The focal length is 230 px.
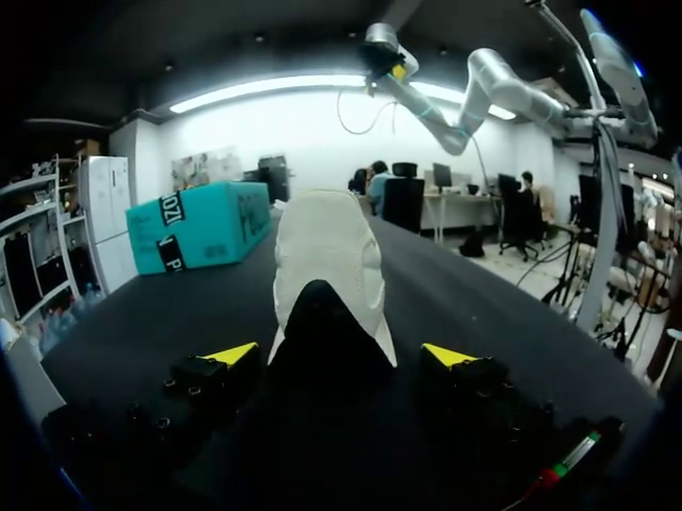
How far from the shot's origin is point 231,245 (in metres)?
0.385

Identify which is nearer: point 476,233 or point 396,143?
point 476,233

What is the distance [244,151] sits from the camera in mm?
2805

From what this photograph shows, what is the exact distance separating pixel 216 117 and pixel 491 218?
16.905 feet

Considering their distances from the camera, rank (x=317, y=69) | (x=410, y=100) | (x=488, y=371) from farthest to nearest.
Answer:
(x=317, y=69), (x=410, y=100), (x=488, y=371)

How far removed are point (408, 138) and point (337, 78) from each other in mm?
1474

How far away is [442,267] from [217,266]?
400mm

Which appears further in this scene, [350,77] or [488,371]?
[350,77]

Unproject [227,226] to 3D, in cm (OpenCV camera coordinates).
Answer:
(-20.9, -6.4, 37.1)

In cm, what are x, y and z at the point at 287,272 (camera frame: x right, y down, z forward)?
(-2.5, 0.5, 9.9)

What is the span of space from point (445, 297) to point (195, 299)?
12.64 inches

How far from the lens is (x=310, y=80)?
2.287m

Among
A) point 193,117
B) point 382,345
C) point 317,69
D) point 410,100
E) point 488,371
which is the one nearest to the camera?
point 488,371

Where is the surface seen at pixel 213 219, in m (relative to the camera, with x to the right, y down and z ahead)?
(-0.235, -0.076, 0.361)

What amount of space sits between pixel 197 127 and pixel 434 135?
11.781 feet

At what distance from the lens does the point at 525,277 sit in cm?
185.4

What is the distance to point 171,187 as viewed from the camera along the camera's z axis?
274.8 cm

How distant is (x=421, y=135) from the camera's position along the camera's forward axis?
121.75 inches

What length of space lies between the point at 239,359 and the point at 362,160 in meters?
3.414

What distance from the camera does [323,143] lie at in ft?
9.674

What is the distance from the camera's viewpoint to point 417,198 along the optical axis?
2.157m

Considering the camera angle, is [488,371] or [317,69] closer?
[488,371]

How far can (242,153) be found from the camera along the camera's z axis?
9.213 ft
